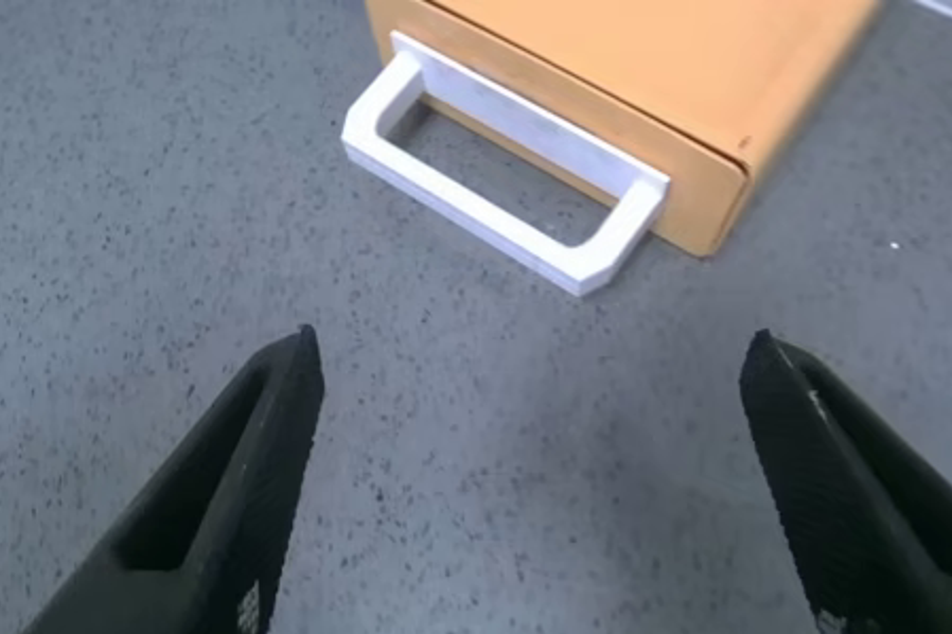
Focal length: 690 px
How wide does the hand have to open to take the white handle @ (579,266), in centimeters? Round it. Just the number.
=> 6
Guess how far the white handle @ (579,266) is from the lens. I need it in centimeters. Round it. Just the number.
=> 29
